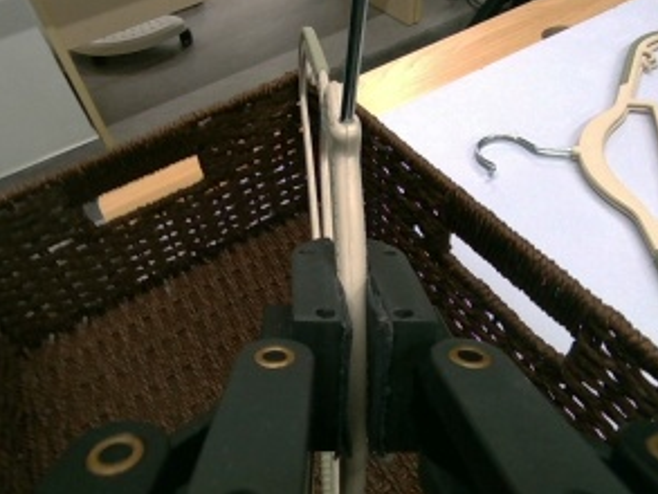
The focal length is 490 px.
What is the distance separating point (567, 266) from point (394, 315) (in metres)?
0.316

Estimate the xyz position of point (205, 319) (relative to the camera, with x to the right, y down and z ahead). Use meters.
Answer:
(-0.087, 0.051, 0.335)

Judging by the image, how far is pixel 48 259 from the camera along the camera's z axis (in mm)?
296

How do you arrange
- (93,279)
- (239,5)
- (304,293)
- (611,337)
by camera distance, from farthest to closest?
(239,5) > (93,279) > (611,337) > (304,293)

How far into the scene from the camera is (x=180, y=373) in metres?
0.310

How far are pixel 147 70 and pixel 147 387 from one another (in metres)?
1.694

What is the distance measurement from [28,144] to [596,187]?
1.387 m

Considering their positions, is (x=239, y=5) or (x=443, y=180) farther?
(x=239, y=5)

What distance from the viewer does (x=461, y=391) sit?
0.217ft

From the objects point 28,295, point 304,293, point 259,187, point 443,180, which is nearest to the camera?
point 304,293

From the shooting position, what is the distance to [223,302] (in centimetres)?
34.4

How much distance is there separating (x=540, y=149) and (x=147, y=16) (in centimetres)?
121.6

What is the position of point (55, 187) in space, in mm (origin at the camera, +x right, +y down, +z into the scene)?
(-160, -35, 273)

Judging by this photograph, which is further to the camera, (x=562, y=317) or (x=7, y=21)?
(x=7, y=21)

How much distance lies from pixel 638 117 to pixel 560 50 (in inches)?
4.83

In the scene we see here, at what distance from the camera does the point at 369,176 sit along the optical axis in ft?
1.015

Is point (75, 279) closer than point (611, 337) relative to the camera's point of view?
No

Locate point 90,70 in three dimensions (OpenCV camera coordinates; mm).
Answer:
(-891, -660, 1763)

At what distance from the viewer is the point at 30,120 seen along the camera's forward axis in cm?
125.0

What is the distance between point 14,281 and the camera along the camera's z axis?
11.45 inches

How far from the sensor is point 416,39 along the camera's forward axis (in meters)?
1.730

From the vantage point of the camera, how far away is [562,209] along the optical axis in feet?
1.277

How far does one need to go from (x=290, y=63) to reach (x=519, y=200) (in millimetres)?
1454
